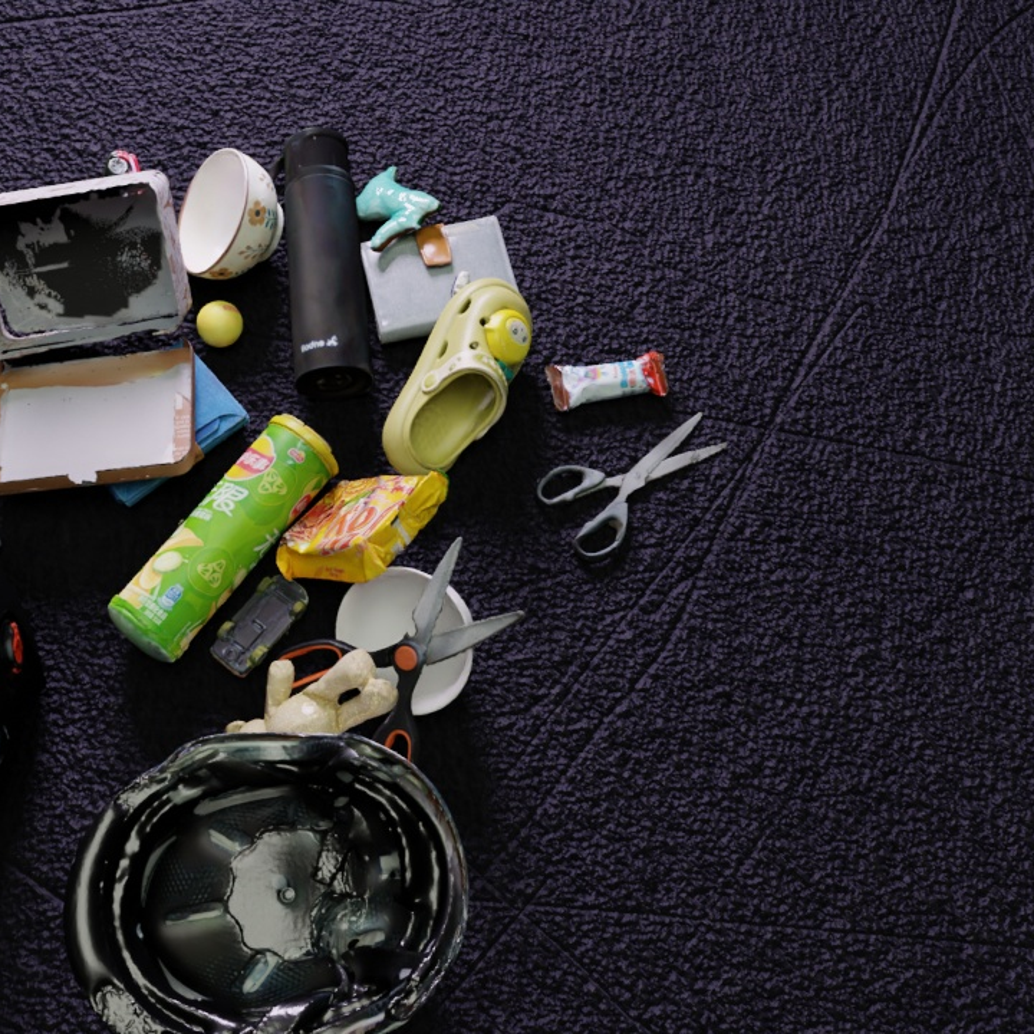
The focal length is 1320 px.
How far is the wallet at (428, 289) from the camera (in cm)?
117.4
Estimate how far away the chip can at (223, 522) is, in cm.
107.2
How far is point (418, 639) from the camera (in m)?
0.998
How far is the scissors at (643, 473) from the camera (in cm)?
112.3
